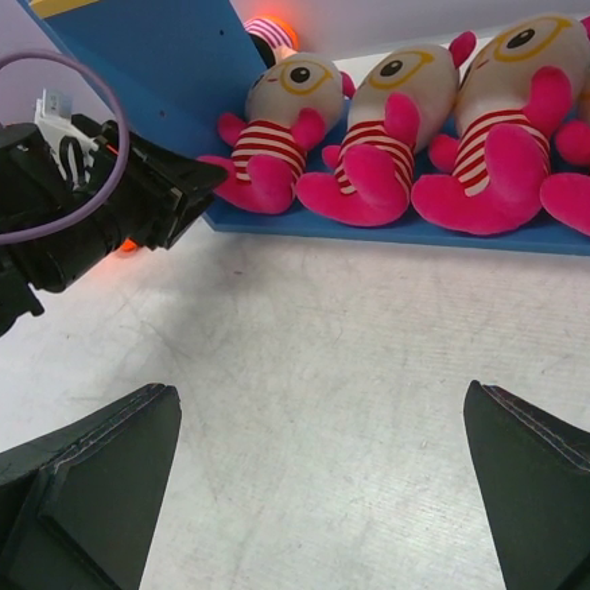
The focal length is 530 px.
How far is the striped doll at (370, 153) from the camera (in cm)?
45.8
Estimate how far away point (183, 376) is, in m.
0.512
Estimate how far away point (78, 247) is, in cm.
41.6
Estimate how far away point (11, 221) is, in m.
0.385
